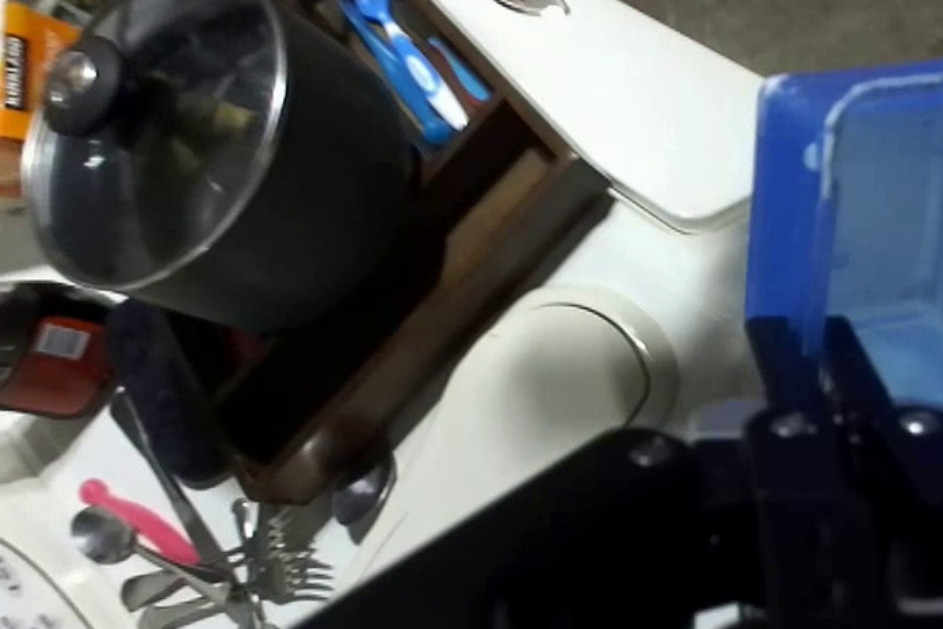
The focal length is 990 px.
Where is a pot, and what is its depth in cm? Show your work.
Position in the image: (220, 160)
Opposite edges: (126, 293), (310, 23)
Span in pixels = √((310 - 126)² + (293 - 23)²) = 327 px
Actual span ≈ 17.0 cm
Distance = focal length × actual span / span in pixels = 990 × 17.0 / 327 = 51.5 cm
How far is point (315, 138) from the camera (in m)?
0.516
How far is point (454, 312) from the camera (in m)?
0.594
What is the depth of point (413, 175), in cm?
61.0
